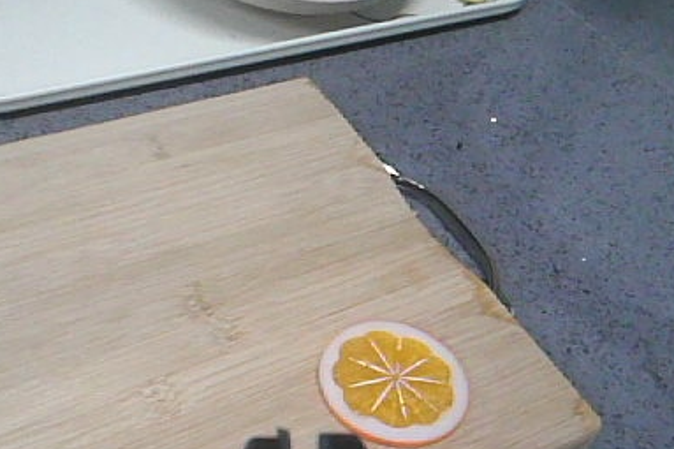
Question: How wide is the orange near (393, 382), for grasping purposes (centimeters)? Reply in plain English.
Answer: The breadth of the orange near (393, 382) is about 5.7 cm.

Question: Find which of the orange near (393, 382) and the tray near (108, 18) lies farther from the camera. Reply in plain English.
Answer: Between the orange near (393, 382) and the tray near (108, 18), the object deeper in the scene is the tray.

